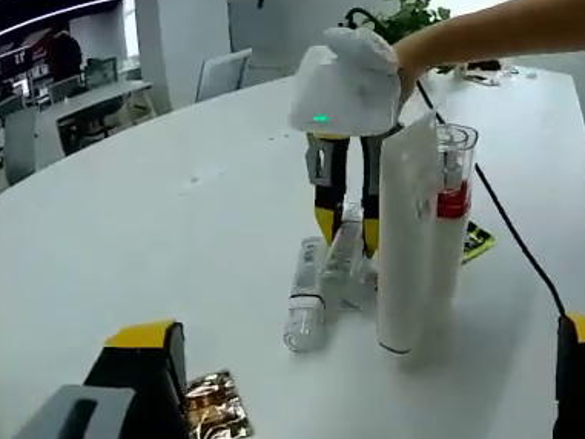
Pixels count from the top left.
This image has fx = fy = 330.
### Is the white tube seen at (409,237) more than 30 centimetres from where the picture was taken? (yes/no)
No.

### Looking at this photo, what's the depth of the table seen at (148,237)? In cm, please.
Roughly 42.4 centimetres.

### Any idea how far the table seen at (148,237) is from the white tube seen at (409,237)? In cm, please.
Roughly 38.1 centimetres.

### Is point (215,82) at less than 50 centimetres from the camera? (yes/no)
No.

